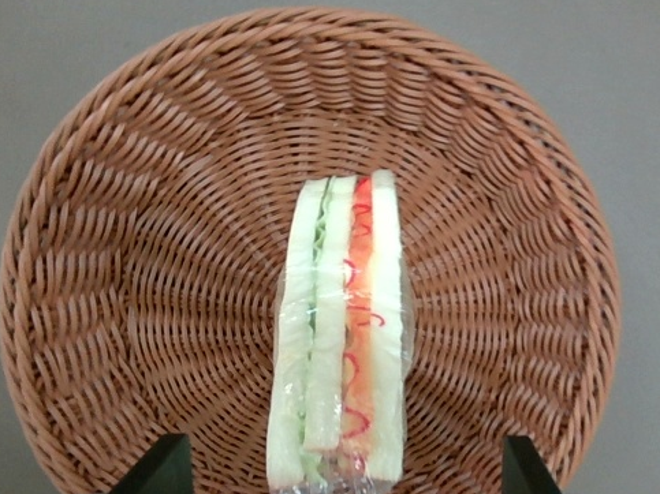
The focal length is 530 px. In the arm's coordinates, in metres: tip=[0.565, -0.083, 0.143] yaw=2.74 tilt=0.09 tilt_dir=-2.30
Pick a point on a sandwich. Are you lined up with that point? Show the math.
Sandwich: pixel (342, 350)
Spot straight below the gripper: (353, 419)
Error right in the picture ~ -0.005 m
Error up in the picture ~ 0.020 m
Picture right, in the arm's axes = (cos(yaw), sin(yaw)) = (cos(2.74), sin(2.74)) = (-0.920, 0.391)
Picture up, in the arm's axes = (-sin(yaw), cos(yaw)) = (-0.391, -0.920)
Move = error right * picture right + error up * picture up = -0.005 * (-0.920, 0.391) + 0.020 * (-0.391, -0.920) = (-0.003, -0.020) m
Goal = tip + move = (0.565, -0.083) + (-0.003, -0.020) = (0.562, -0.103) m
Distance to move = sqrt((-0.003)**2 + (-0.020)**2) = 0.02022 m
Lined up (within 0.02 m)? 0.02022 >= 0.02, so no
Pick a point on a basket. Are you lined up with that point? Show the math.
Basket: pixel (129, 213)
Spot straight below the gripper: (353, 419)
Error right in the picture ~ -0.123 m
Error up in the picture ~ 0.076 m
Picture right, in the arm's axes = (cos(yaw), sin(yaw)) = (cos(2.74), sin(2.74)) = (-0.920, 0.391)
Picture up, in the arm's axes = (-sin(yaw), cos(yaw)) = (-0.391, -0.920)
Move = error right * picture right + error up * picture up = -0.123 * (-0.920, 0.391) + 0.076 * (-0.391, -0.920) = (0.083, -0.118) m
Goal = tip + move = (0.565, -0.083) + (0.083, -0.118) = (0.648, -0.201) m
Distance to move = sqrt(0.083**2 + (-0.118)**2) = 0.144 m
Lined up (within 0.02 m)? 0.144 >= 0.02, so no
